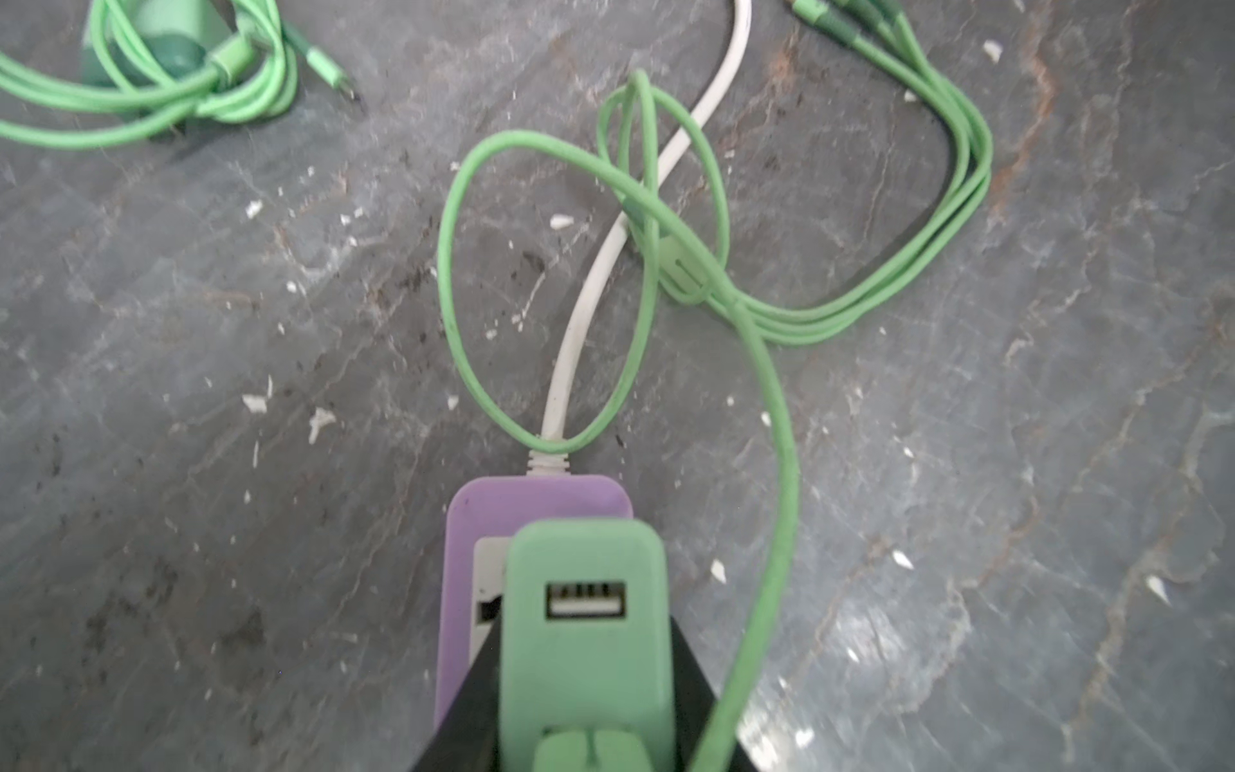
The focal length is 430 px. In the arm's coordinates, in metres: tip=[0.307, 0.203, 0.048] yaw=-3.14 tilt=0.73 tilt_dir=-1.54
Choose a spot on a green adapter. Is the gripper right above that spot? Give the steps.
Green adapter: pixel (585, 695)
Spot straight below the gripper: (587, 631)
Gap right in the picture ≈ 0.000 m
Gap up in the picture ≈ 0.001 m
Picture right, in the arm's axes = (cos(yaw), sin(yaw)) = (cos(-3.14), sin(-3.14)) = (-1.000, -0.002)
Picture up, in the arm's axes = (-sin(yaw), cos(yaw)) = (0.002, -1.000)
Move = gap right × picture right + gap up × picture up = 0.000 × (-1.000, -0.002) + 0.001 × (0.002, -1.000) = (0.000, -0.001) m
Target = tip + move = (0.307, 0.203) + (0.000, -0.001) = (0.307, 0.202) m
Length of the move = √(0.000² + (-0.001)²) = 0.001 m
Lined up (within 0.02 m)? 0.001 < 0.02, so yes
